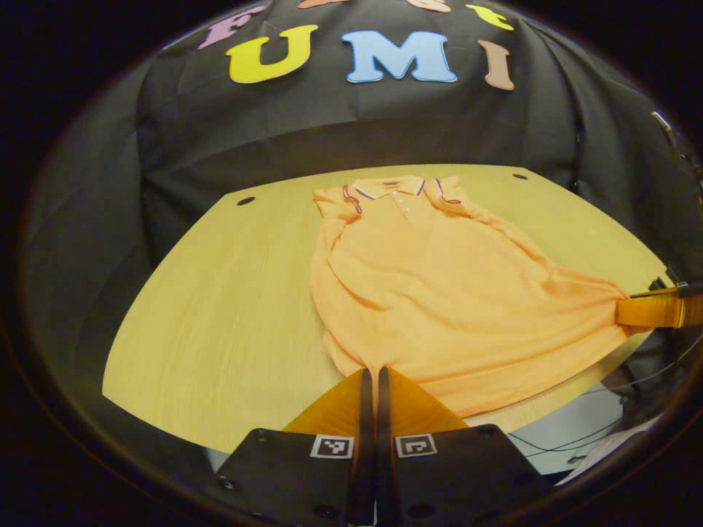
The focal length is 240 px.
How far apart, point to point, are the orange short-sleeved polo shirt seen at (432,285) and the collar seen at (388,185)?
about 37.1 cm

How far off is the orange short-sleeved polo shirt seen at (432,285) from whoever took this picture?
about 25.7 cm

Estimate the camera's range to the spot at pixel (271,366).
about 20.4 cm

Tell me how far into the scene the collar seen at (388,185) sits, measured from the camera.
about 53.5 cm

